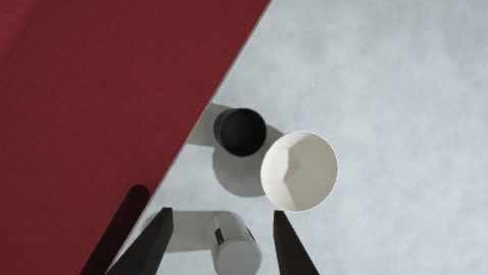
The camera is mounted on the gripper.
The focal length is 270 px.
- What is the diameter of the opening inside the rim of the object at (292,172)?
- 133 millimeters
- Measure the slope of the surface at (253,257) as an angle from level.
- 1 degree
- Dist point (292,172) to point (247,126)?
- 125 millimeters
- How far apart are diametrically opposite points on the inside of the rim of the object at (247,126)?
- 71 millimeters
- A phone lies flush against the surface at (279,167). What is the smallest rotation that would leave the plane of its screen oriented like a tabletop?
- 0 degrees
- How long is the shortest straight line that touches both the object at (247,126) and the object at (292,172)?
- 14 millimeters
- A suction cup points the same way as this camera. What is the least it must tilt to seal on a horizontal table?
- 15 degrees
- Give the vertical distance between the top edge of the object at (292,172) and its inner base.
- 67 millimeters
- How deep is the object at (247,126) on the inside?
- 75 millimeters
